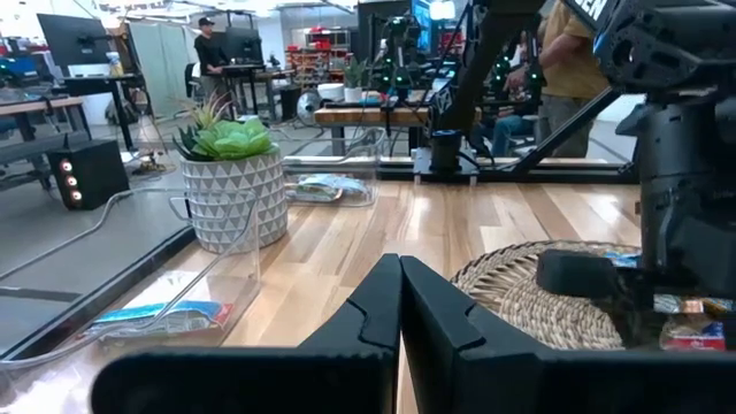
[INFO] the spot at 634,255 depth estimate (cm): 40.9
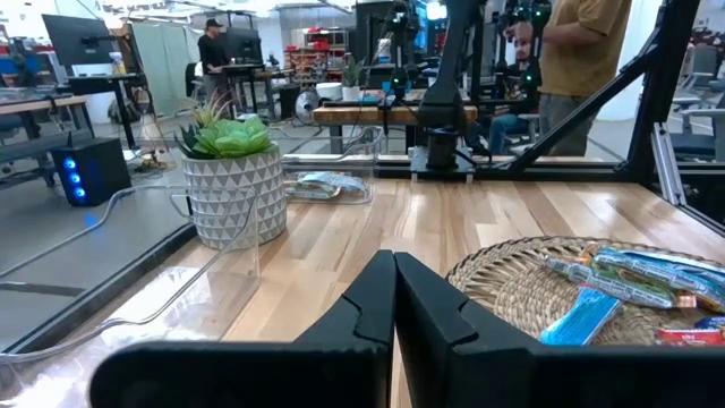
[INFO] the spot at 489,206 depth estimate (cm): 61.1
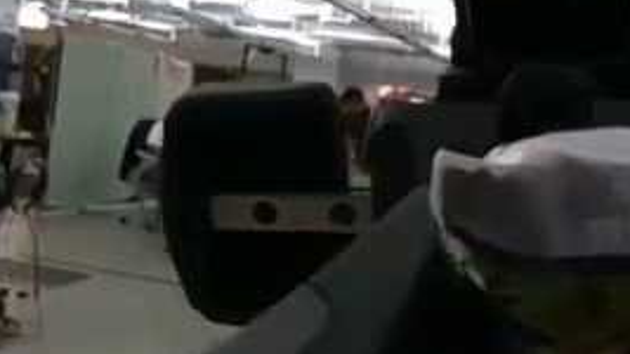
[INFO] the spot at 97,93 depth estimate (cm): 621.6
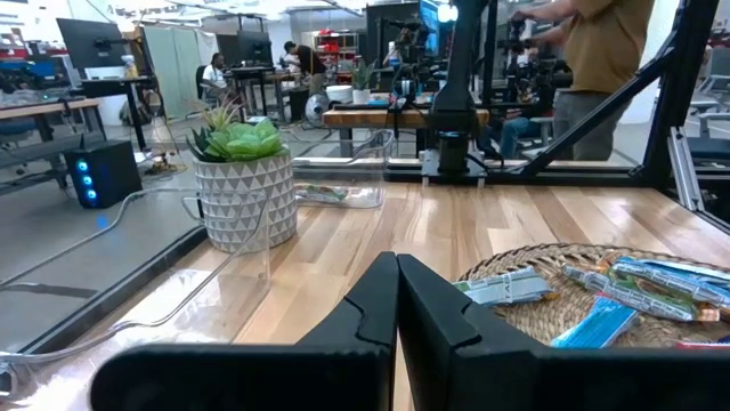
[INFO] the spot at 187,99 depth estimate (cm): 483.9
